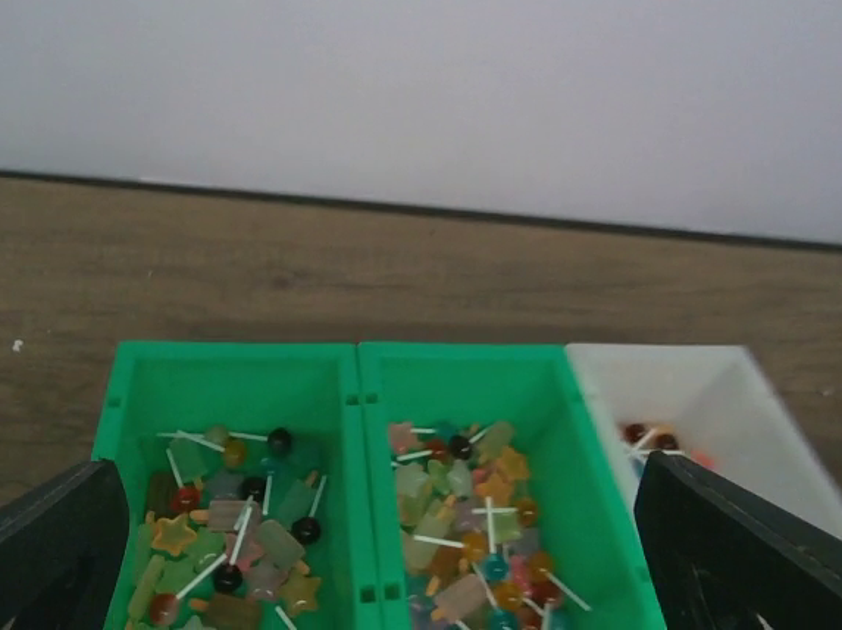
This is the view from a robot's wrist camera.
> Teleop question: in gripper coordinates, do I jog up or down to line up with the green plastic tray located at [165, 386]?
down
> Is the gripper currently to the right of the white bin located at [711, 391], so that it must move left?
Nope.
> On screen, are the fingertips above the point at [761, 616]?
Yep.
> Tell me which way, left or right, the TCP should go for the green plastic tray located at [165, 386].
left
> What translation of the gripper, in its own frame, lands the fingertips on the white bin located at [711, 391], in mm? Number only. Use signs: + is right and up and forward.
[209, -142, 226]
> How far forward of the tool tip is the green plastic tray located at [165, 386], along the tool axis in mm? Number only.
178
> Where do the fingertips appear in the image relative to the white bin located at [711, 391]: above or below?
Below.
